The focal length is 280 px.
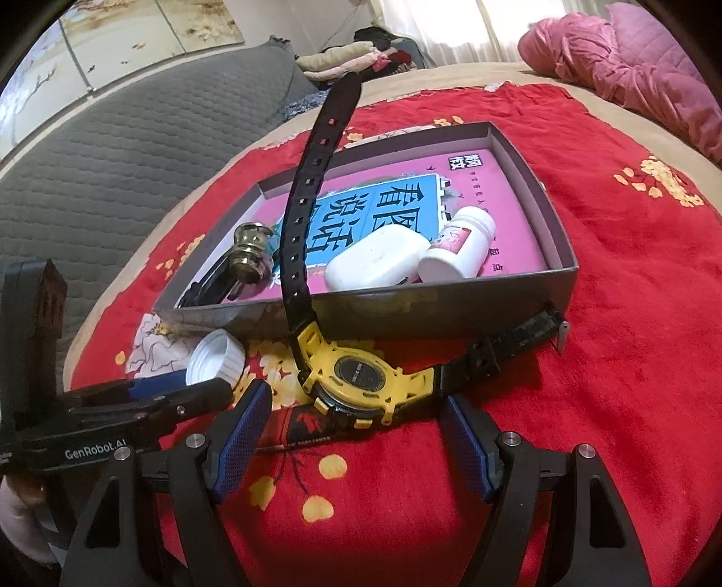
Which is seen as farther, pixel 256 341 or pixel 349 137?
pixel 349 137

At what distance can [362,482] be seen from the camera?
0.098 meters

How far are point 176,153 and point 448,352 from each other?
3.355 ft

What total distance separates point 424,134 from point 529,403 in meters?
0.265

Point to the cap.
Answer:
(217, 357)

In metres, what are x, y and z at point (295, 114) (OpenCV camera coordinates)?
(-0.300, -0.972, 1.122)

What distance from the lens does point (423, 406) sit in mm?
110

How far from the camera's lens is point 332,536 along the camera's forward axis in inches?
3.23

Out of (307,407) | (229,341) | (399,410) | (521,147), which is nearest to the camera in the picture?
(399,410)

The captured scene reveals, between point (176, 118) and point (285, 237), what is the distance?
1.072 meters

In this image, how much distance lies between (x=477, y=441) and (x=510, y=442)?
0.42 inches

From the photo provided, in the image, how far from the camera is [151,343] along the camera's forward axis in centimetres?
21.2

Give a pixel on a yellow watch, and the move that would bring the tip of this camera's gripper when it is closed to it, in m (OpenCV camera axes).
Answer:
(361, 379), offset (0.001, -0.007, -0.013)

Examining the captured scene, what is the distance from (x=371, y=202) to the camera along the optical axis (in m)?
0.226

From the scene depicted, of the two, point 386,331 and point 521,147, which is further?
point 521,147

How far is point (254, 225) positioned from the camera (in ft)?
0.631

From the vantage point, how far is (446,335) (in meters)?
0.126

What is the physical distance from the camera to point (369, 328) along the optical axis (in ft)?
0.449

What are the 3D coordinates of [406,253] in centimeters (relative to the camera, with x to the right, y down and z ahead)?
(2.5, -2.8, 13.7)
